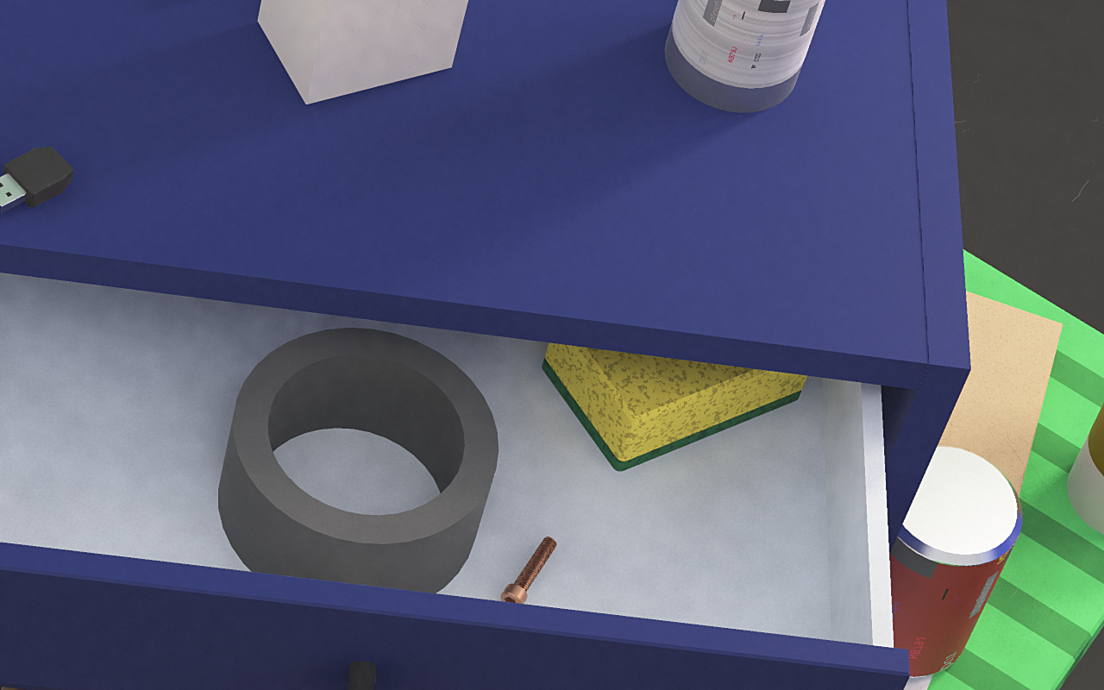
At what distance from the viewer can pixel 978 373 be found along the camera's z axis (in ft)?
7.009

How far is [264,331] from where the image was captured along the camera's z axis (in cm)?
158.5

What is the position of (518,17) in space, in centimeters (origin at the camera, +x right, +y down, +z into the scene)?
(-1.3, -13.2, 159.1)

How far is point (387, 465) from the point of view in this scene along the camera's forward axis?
1.555 meters

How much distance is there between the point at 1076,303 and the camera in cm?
322.7

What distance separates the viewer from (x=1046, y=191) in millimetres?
3297

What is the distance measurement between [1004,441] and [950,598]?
0.540 feet

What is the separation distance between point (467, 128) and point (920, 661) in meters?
0.572

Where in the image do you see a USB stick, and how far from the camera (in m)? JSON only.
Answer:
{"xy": [34, 178], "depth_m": 1.480}

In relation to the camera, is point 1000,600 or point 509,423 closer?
point 509,423

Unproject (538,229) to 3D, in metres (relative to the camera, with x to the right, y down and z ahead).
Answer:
(-0.005, -0.045, 1.524)

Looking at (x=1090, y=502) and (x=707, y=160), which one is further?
(x=1090, y=502)

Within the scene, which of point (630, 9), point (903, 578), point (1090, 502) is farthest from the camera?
point (1090, 502)

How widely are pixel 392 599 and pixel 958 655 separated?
669mm

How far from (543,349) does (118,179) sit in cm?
20.4

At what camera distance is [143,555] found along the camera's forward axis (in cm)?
150.7

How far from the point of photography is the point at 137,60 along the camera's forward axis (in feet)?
5.048

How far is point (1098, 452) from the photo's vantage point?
2.084 metres
